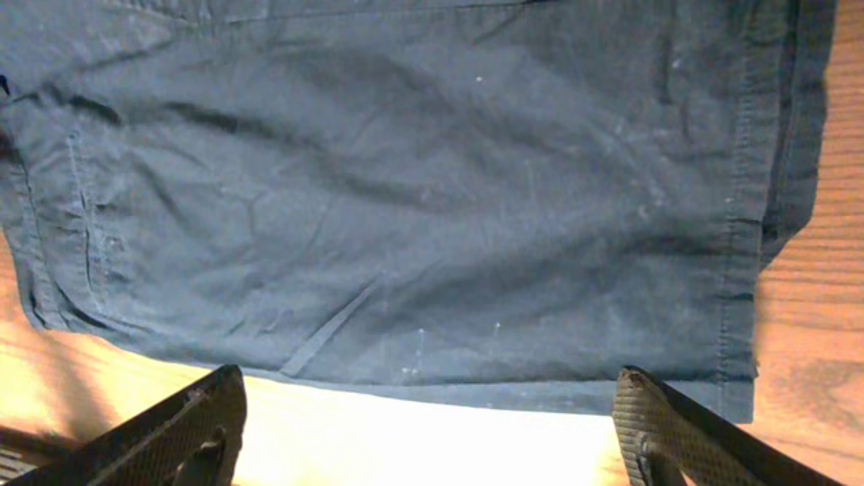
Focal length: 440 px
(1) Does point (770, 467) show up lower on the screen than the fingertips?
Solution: Yes
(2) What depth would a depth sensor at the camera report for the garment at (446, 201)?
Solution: 0.242 m
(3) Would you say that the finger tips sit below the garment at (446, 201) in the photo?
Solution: Yes
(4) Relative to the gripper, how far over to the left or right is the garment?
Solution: Right: 0.009 m
